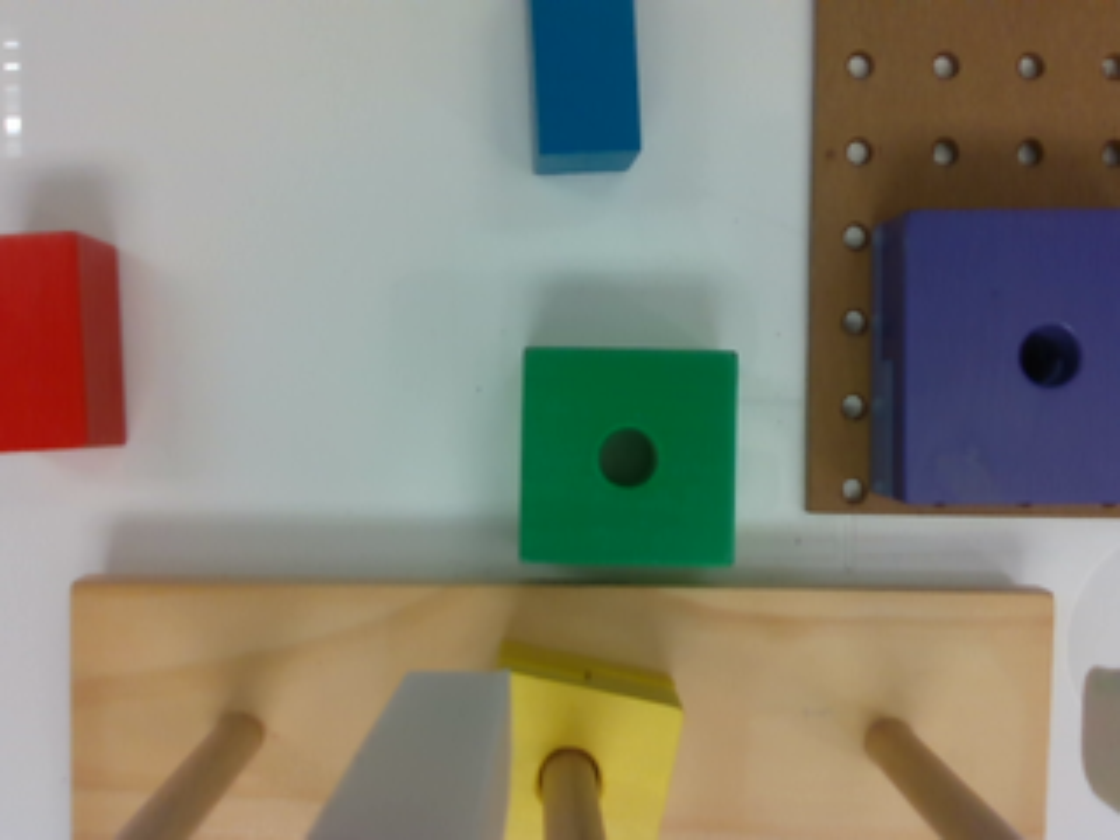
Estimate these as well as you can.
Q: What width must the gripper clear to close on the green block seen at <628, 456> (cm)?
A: 5.8 centimeters
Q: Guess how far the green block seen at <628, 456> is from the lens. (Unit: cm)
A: 31.0 centimeters
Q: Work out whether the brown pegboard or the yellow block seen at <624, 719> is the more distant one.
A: the brown pegboard
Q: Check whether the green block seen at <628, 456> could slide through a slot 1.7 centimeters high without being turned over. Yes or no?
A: no
